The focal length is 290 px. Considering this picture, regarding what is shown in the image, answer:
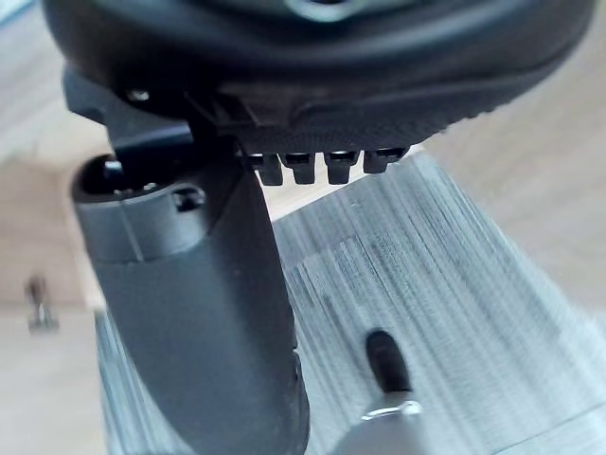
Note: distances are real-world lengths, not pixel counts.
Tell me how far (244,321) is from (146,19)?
0.060m

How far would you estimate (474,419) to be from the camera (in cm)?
52.8

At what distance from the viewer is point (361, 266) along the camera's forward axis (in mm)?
626

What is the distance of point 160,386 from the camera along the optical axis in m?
0.069

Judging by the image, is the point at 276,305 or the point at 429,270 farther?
the point at 429,270

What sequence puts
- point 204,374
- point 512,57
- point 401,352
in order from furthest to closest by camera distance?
point 401,352, point 204,374, point 512,57

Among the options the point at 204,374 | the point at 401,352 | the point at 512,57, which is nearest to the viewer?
the point at 512,57

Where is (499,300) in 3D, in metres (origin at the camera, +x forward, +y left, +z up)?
(0.563, -0.374, -0.136)

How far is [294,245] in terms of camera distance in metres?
0.666

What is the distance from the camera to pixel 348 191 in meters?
0.670

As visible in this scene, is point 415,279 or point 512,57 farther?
point 415,279

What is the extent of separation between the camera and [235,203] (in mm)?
62

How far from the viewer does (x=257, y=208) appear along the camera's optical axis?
2.80 inches

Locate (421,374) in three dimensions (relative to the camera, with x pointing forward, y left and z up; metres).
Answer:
(0.560, -0.220, -0.281)

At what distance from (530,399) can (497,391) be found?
0.188 feet

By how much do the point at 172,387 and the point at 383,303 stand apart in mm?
576

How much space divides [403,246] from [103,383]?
772 millimetres

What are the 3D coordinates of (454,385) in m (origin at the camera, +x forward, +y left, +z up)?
(0.546, -0.276, -0.294)

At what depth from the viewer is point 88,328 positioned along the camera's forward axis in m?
0.678

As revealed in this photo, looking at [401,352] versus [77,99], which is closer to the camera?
[77,99]

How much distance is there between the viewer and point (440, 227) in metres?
0.614

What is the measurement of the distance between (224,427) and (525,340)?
0.652 m

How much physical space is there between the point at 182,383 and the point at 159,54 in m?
0.069
